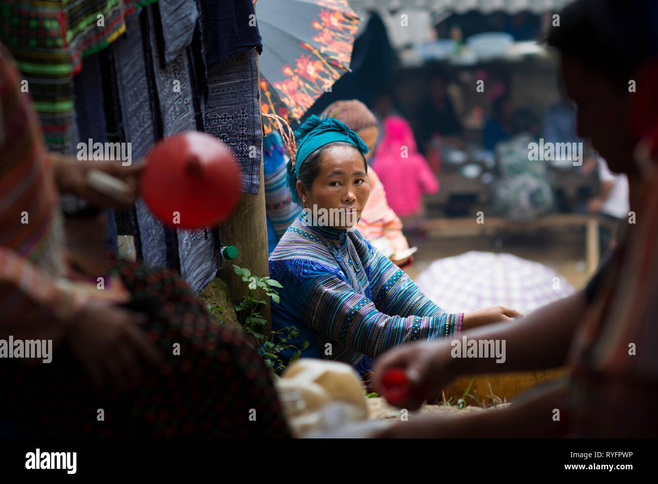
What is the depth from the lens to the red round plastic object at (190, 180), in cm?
144.4
